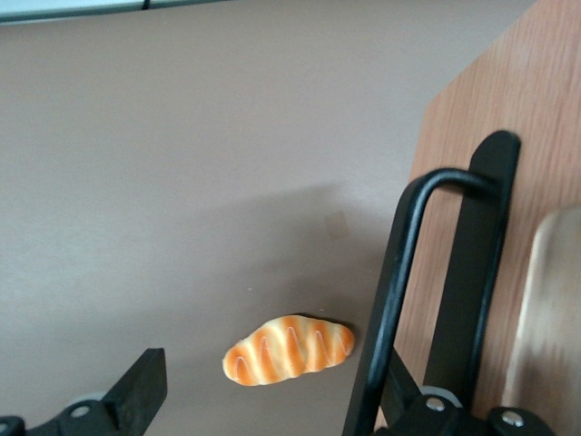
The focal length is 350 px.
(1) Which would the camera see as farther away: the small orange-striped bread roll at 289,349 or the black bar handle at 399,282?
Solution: the small orange-striped bread roll
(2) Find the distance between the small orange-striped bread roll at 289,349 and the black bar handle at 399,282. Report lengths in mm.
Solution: 249 millimetres
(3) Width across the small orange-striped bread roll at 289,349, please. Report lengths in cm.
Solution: 6.0 centimetres
